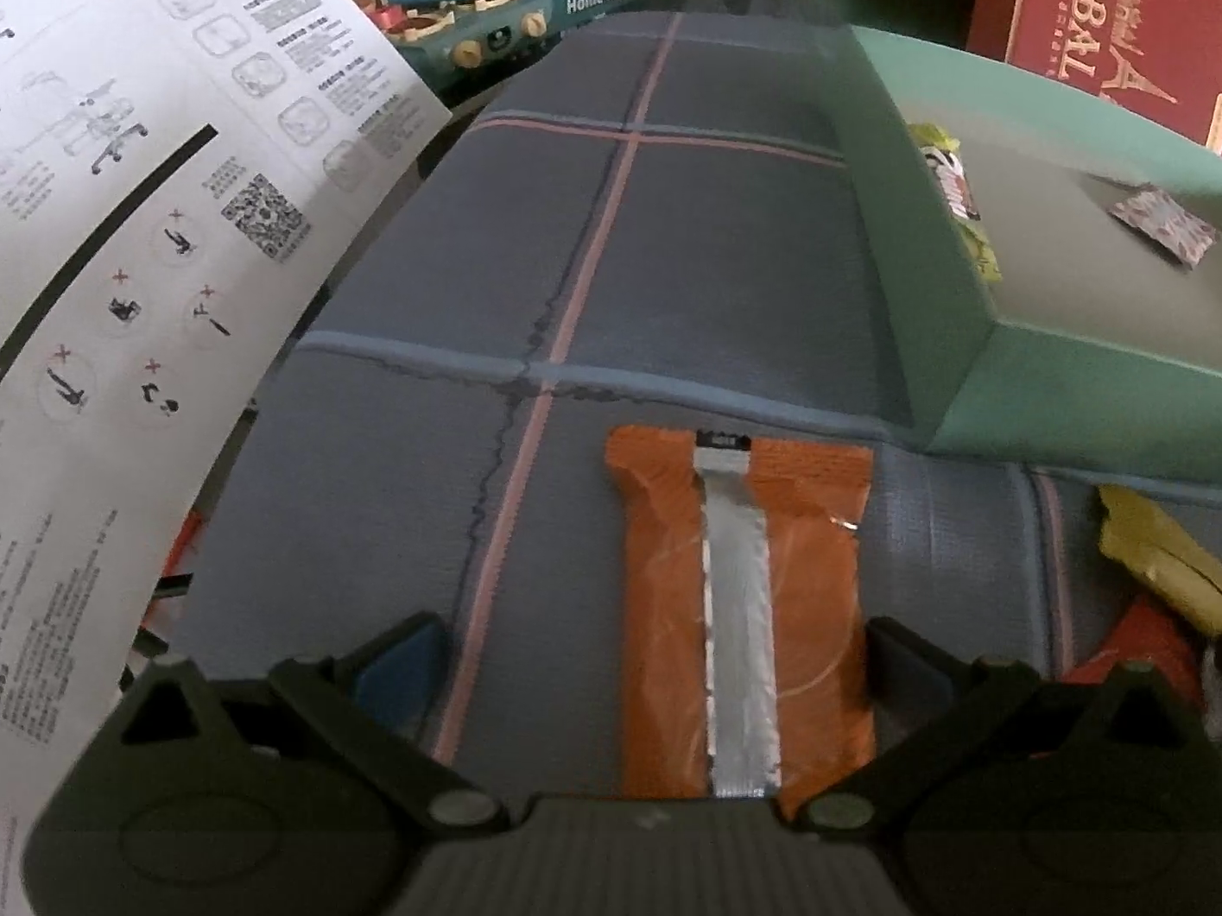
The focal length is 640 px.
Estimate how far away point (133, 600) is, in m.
0.20
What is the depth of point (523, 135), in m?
0.29
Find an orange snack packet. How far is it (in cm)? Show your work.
Position in the image: (743, 603)
Edges: (624, 621), (862, 618)
Span in the image = √((862 - 624)² + (621 - 618)²) = 238 px
Actual span ≈ 5.2 cm
Distance = focal length × actual span / span in the image = 640 × 5.2 / 238 = 14.0 cm
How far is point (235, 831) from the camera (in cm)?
4.8
